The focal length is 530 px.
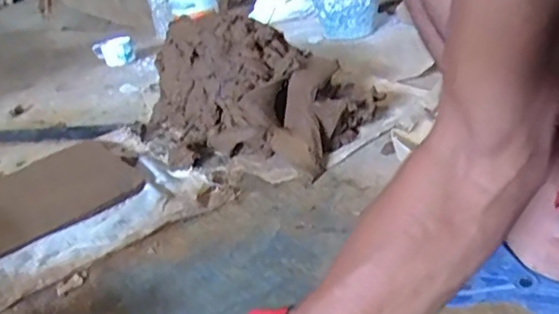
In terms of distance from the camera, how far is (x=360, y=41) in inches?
59.61

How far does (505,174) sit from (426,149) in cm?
5.6

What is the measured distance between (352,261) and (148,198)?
0.601 meters

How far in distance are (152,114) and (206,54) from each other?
0.262 m

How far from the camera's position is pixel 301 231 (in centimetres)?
77.3

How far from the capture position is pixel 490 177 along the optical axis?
0.358m

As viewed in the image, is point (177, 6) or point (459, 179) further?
point (177, 6)

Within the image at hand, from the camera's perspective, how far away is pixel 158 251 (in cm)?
77.0

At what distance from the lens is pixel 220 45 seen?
3.395 feet

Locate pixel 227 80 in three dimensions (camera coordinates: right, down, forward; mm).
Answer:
(-101, -149, 1021)

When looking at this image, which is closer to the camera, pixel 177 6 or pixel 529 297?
pixel 529 297

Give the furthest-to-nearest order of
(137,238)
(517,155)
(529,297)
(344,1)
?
(344,1), (137,238), (529,297), (517,155)

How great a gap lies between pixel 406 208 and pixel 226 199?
0.533m

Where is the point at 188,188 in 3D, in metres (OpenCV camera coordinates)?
(-0.155, 0.053, 0.902)

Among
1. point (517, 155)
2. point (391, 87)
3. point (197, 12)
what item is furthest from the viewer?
point (197, 12)

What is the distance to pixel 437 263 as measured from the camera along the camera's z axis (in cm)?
35.3

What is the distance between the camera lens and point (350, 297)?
0.349m

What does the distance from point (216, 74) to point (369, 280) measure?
74.5 cm

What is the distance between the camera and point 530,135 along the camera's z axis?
1.137 feet

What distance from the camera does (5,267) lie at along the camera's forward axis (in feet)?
2.487

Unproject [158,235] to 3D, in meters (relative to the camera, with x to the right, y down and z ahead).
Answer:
(-0.182, 0.118, 0.798)

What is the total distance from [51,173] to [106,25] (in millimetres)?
1324

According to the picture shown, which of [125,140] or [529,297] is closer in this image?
[529,297]
